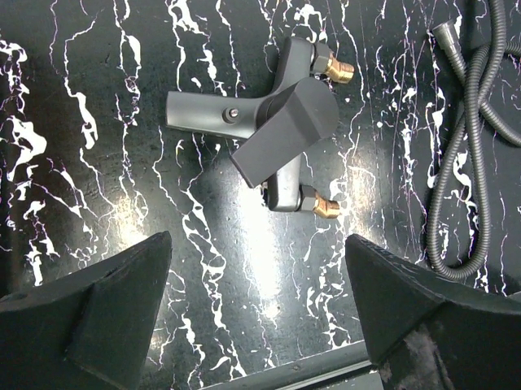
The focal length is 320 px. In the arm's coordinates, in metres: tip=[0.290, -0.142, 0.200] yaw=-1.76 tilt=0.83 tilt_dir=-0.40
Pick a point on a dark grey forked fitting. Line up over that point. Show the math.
Dark grey forked fitting: at (278, 125)
Going straight down, the gripper lands at: (217, 205)
Gap right in the picture ≈ 0.029 m
Gap up in the picture ≈ 0.065 m
Picture right, in the arm's axes = (cos(yaw), sin(yaw)) = (cos(-1.76), sin(-1.76)) = (-0.188, -0.982)
Picture up, in the arm's axes = (-sin(yaw), cos(yaw)) = (0.982, -0.188)
Move = gap right × picture right + gap up × picture up = 0.029 × (-0.188, -0.982) + 0.065 × (0.982, -0.188) = (0.058, -0.041) m
New position = tip + move = (0.290, -0.142) + (0.058, -0.041) = (0.348, -0.183) m
Length of the move = √(0.058² + (-0.041)²) = 0.071 m
Lined up already (within 0.02 m)? 0.071 ≥ 0.02, so no
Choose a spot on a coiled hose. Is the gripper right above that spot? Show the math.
Coiled hose: at (478, 84)
Going straight down, the gripper lands at: (217, 205)
Gap right in the picture ≈ 0.312 m
Gap up in the picture ≈ 0.147 m
Picture right, in the arm's axes = (cos(yaw), sin(yaw)) = (cos(-1.76), sin(-1.76)) = (-0.188, -0.982)
Picture up, in the arm's axes = (-sin(yaw), cos(yaw)) = (0.982, -0.188)
Move = gap right × picture right + gap up × picture up = 0.312 × (-0.188, -0.982) + 0.147 × (0.982, -0.188) = (0.086, -0.334) m
New position = tip + move = (0.290, -0.142) + (0.086, -0.334) = (0.376, -0.476) m
Length of the move = √(0.086² + (-0.334)²) = 0.345 m
Lined up (within 0.02 m)? 0.345 ≥ 0.02, so no
